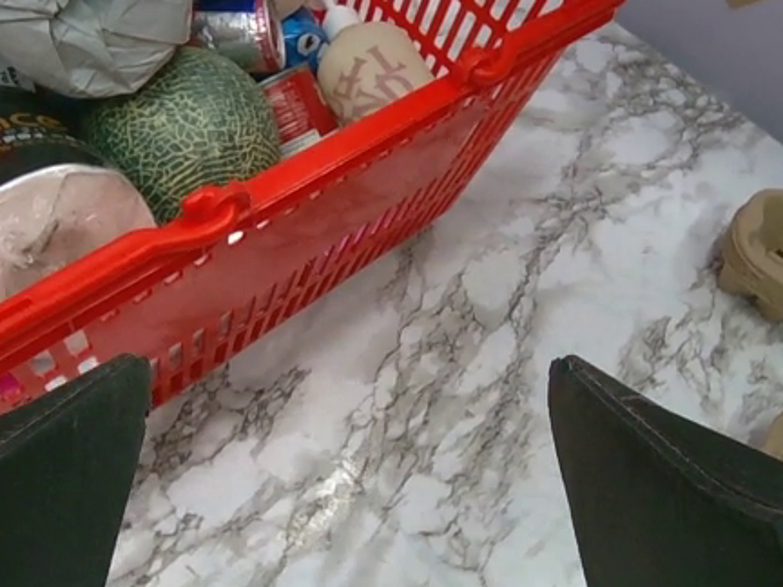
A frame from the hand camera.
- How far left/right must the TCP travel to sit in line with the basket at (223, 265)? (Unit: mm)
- 64 millimeters left.
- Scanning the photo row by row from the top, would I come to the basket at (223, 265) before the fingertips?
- Yes.
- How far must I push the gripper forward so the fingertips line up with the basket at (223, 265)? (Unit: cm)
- 13.6 centimeters.
